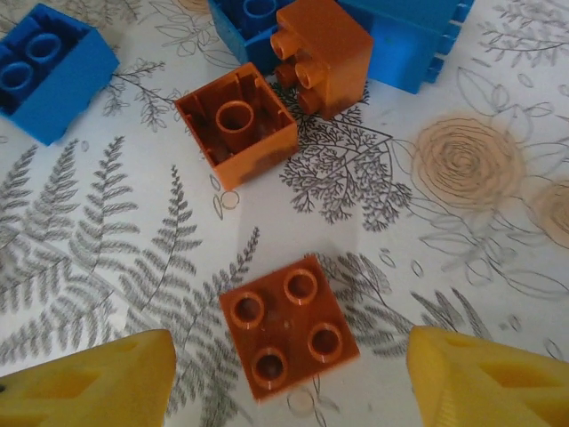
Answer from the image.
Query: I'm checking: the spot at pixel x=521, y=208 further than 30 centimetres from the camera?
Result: no
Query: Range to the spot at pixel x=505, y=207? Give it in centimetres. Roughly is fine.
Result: Somewhere near 13 centimetres.
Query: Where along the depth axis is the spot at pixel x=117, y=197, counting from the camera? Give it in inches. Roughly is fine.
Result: Depth: 5 inches.
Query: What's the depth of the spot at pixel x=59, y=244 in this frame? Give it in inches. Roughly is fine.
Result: That's 5 inches.
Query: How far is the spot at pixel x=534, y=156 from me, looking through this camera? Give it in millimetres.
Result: It's 131 millimetres away.
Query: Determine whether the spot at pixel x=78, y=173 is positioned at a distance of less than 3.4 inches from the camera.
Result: no
